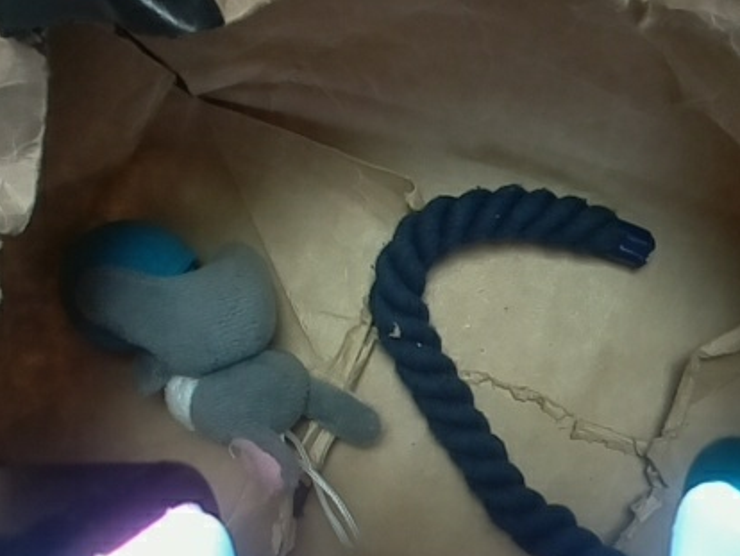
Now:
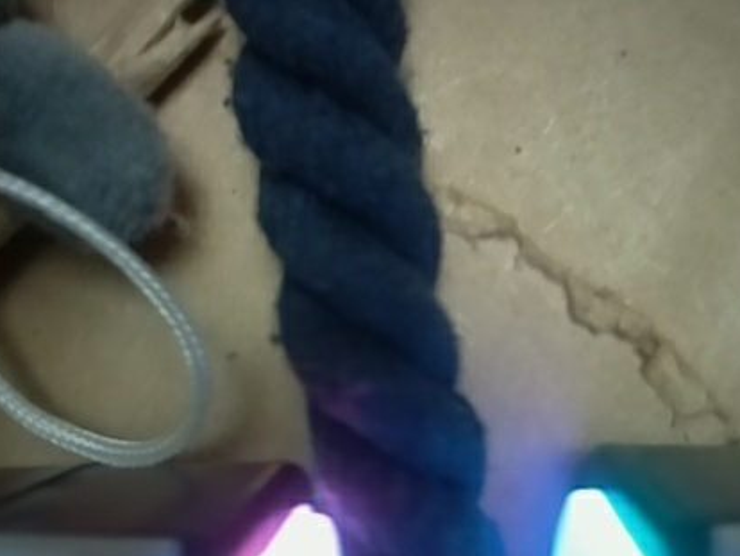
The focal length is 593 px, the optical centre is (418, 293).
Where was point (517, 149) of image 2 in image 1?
[482, 350]
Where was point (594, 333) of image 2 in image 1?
[524, 400]
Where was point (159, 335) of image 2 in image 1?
[390, 447]
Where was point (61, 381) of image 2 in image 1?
[362, 473]
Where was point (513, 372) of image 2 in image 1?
[504, 420]
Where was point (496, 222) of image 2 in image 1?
[483, 375]
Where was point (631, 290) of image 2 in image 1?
[531, 383]
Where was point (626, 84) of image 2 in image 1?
[509, 318]
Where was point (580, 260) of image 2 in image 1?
[512, 379]
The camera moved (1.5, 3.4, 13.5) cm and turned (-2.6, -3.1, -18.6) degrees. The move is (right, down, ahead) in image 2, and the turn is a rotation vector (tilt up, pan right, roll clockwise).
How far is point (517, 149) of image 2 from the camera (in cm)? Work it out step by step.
Same point in image 1: (482, 350)
Lens distortion: small
Corrected for the turn = (482, 350) rotated by (2.6, 3.1, 18.6) degrees = (496, 346)
Disparity in y = 346 - 149 = 197 px
Pixels from centre = 346 - 293 = 53 px
Depth = (focal length · move down - pixels from centre · move ahead) / disparity = (593 · 3.4 - 53 · 13.5) / 197 = (2016.2 - 715.5) / 197 = 1300.7 / 197 = 6.6 cm
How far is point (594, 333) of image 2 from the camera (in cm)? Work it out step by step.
Same point in image 1: (524, 400)
Lens distortion: small
Corrected for the turn = (524, 400) rotated by (2.6, 3.1, 18.6) degrees = (520, 407)
Disparity in x = 520 - 594 = -74 px
Pixels from centre = 520 - 418 = 102 px
Depth = (focal length · move right - pixels from centre · move ahead) / disparity = (593 · 1.5 - 102 · 13.5) / (-74) = (889.5 - 1377) / (-74) = -487.5 / (-74) = 6.6 cm
